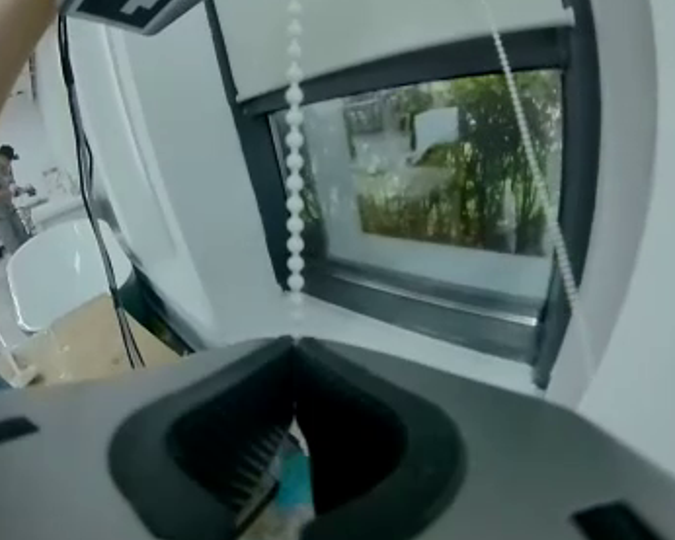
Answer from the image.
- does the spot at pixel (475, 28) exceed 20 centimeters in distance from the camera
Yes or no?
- Yes.
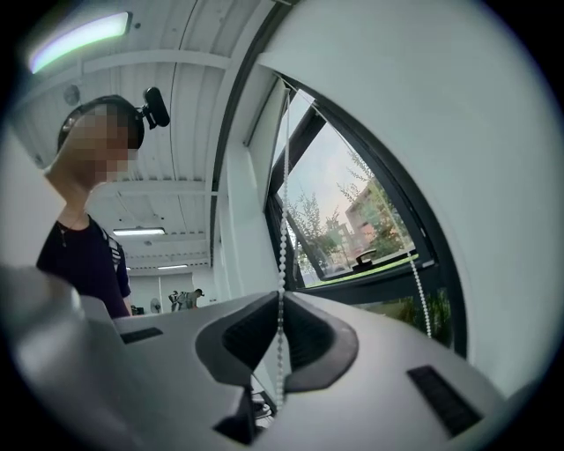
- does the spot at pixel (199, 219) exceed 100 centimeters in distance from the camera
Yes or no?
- Yes.
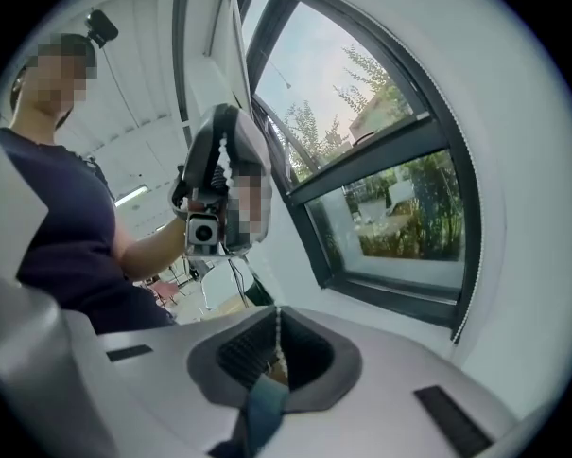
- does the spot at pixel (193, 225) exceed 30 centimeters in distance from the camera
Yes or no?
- No.
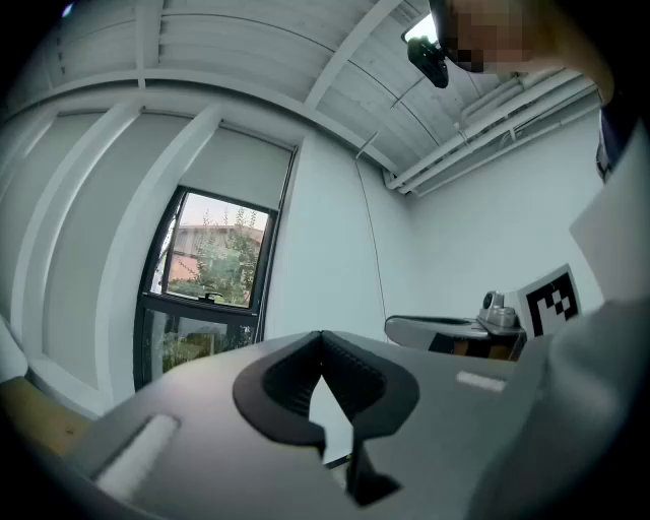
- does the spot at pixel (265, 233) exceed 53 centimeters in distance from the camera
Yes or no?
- Yes.
